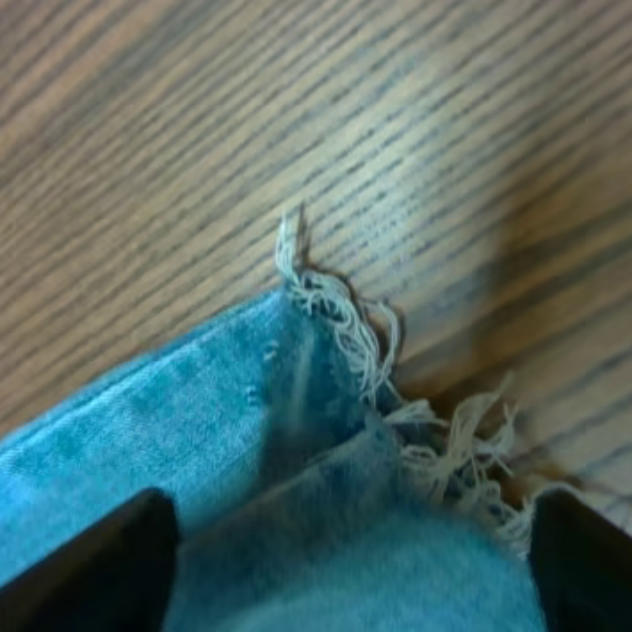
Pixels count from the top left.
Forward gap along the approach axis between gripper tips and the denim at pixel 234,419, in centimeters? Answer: About 3.9 cm.
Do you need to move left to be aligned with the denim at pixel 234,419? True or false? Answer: True.
